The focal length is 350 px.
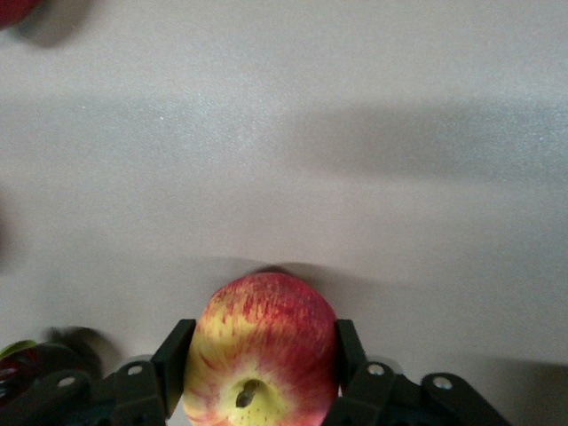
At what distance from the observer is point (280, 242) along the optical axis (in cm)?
17.7

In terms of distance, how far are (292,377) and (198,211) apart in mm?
96

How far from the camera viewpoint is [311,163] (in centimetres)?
16.5

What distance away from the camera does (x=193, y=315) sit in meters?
0.196

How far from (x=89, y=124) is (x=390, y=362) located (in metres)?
0.203

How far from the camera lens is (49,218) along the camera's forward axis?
196 millimetres

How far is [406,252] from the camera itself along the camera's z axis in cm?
16.9

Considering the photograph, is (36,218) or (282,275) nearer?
(282,275)

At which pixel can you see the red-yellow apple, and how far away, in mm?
(259,351), 125 mm

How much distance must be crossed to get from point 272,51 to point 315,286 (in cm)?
11.6

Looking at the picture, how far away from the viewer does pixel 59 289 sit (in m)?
0.206

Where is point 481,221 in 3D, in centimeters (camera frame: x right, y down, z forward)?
(9.1, 0.2, 15.9)

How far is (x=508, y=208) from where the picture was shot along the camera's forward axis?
6.14 inches

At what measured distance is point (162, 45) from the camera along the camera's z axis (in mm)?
162

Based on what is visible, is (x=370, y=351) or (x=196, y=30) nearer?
(x=196, y=30)

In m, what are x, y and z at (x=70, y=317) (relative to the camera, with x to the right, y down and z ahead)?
(-0.133, 0.062, 0.210)

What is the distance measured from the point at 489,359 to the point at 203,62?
205 mm
